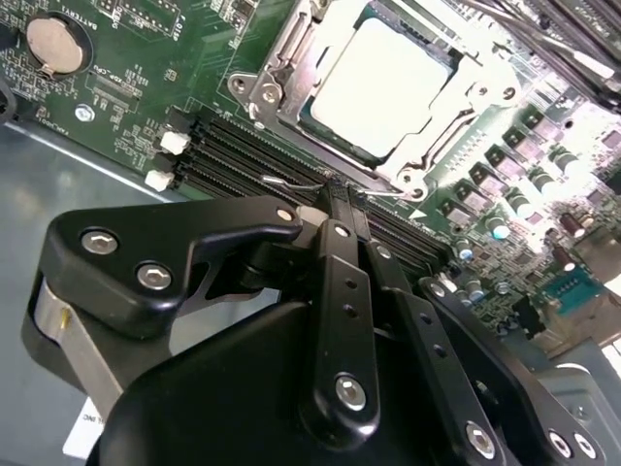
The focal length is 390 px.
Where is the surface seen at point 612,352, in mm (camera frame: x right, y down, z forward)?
(148, 59, 185)

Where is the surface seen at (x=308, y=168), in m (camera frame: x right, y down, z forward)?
(0.000, -0.029, 0.176)

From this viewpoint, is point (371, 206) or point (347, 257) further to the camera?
point (371, 206)

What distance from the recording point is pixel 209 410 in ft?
0.187

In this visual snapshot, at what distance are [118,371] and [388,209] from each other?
14.9 cm

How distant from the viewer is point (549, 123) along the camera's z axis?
15.4 centimetres

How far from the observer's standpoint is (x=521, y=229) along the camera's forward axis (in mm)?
193

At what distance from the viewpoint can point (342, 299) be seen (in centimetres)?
8.5

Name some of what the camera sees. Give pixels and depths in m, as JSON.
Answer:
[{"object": "cpu", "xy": [384, 83], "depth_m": 0.146}, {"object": "green motherboard", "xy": [126, 86], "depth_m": 0.158}]

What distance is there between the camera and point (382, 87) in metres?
0.147

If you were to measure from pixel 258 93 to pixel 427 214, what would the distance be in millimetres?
98

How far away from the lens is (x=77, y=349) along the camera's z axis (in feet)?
0.230

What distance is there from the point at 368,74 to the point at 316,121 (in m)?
0.028

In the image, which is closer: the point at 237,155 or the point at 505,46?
the point at 505,46

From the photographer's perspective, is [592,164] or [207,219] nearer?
[207,219]

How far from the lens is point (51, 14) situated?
141mm

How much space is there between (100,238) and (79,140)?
0.126 meters

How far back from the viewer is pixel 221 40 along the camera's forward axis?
14.7cm
